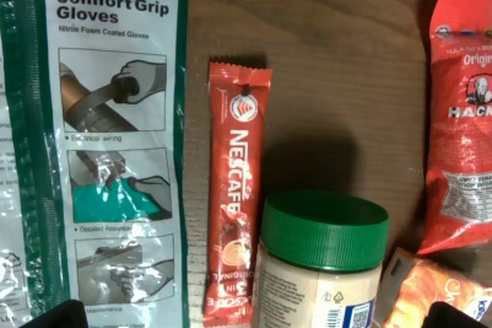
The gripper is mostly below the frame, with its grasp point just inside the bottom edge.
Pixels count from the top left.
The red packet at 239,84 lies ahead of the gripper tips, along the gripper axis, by 14 cm.
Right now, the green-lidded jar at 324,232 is 9 cm from the gripper tips.
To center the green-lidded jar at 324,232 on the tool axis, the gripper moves 3 cm right and 3 cm down.
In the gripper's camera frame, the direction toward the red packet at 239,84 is up.
